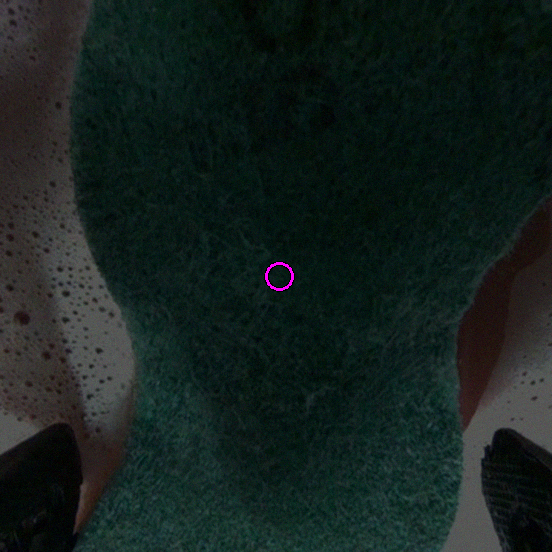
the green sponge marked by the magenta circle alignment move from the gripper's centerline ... 0.001m to the right / 0.038m up
